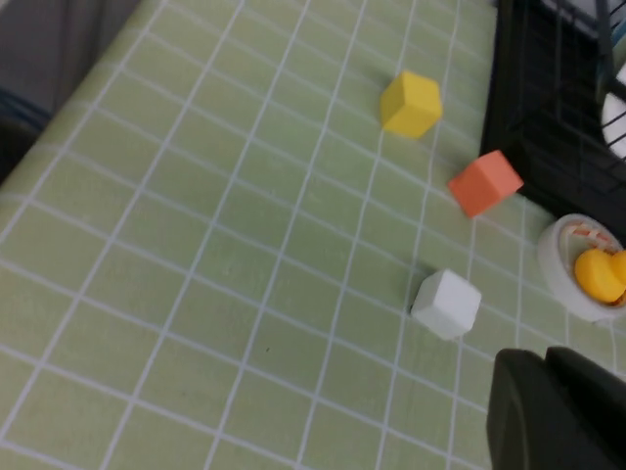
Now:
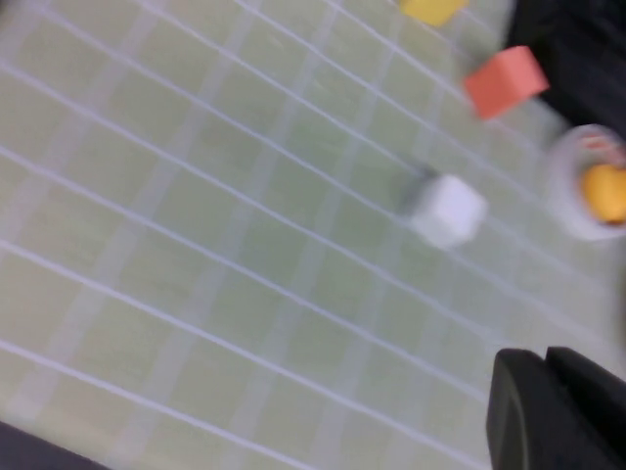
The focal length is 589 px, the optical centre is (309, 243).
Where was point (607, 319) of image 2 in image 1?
hidden
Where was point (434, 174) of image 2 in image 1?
[433, 271]
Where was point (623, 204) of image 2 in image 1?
[619, 284]
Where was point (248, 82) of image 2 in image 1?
[253, 201]
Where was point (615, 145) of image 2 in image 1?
[598, 231]
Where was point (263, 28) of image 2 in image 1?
[262, 154]
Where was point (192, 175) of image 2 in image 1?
[206, 288]
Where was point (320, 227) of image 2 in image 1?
[329, 327]
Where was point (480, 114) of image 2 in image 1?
[467, 212]
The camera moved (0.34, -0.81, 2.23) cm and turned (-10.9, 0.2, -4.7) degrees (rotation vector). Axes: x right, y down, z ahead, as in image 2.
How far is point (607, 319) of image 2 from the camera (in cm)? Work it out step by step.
Match in image 1: hidden, so can't triangulate
Depth by eye ≈ 46.1 cm
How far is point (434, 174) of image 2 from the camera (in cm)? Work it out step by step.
Match in image 1: (433, 271)
Lens distortion: small
Without the rotation = (433, 271) rotated by (10.9, -0.2, 4.7) degrees = (434, 169)
Parallax in y = 169 - 174 = -5 px, too small to triangulate
Depth by eye ≈ 41.9 cm
